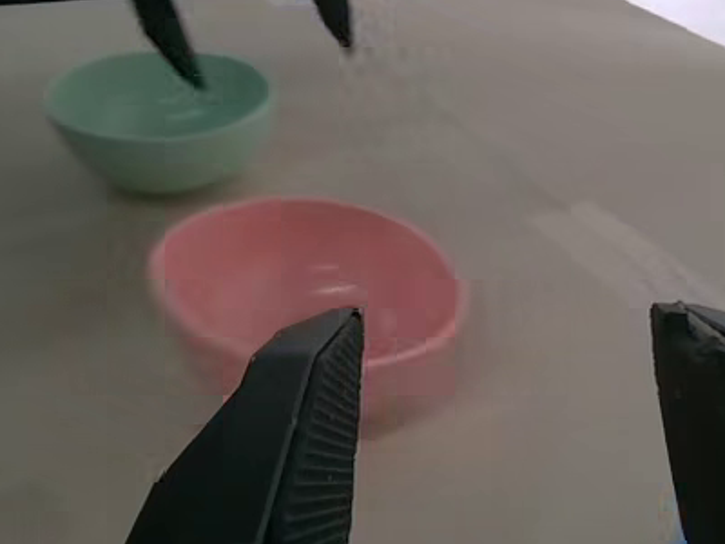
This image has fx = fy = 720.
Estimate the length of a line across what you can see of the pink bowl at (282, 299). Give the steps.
Actual size: about 12.5 cm
Edges: (149, 267), (454, 341)
Size in pixels = sqrt((454 - 149)^2 + (341 - 267)^2) = 314 px
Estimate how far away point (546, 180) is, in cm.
48.8
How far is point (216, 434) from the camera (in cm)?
6.9
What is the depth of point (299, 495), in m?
0.066
